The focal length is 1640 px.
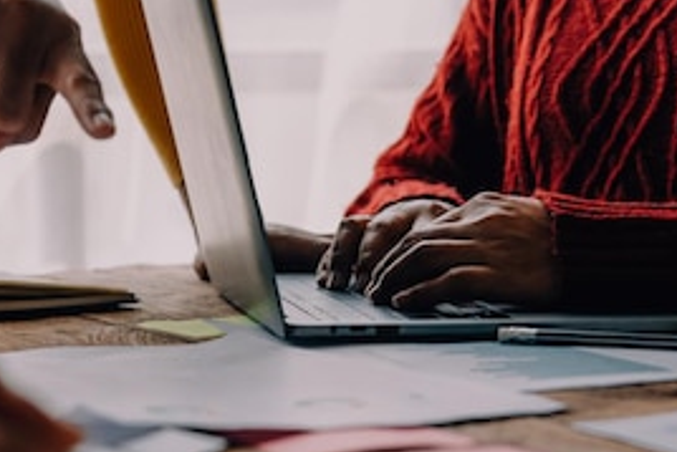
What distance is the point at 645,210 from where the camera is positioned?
47.4 inches

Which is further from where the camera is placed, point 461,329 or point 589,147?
point 589,147

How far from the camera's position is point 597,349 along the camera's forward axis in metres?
1.00

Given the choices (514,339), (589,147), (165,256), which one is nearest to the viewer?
(514,339)

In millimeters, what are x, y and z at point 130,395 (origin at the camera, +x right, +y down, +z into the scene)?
(-106, 86, 824)

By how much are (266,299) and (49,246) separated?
4.53 feet

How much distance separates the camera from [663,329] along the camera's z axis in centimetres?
110

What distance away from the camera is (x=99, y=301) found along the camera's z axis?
1200mm

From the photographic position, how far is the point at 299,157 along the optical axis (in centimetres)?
256

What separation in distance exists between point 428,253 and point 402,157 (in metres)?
0.49

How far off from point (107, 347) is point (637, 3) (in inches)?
30.5

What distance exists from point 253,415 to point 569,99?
885 mm

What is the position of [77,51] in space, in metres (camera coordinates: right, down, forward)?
(-0.15, -0.10, 0.96)

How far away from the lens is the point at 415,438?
72 centimetres

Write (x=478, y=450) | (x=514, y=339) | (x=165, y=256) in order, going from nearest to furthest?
(x=478, y=450), (x=514, y=339), (x=165, y=256)

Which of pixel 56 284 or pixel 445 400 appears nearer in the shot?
pixel 445 400

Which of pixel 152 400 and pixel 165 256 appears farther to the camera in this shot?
pixel 165 256

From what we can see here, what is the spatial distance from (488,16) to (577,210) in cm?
60

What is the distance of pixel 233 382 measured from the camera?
869 millimetres

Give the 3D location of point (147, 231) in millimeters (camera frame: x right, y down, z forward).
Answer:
(-284, 8, 2434)

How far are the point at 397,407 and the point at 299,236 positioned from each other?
2.13 feet

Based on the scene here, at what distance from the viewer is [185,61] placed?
3.72ft

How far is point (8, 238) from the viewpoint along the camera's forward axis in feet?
7.76
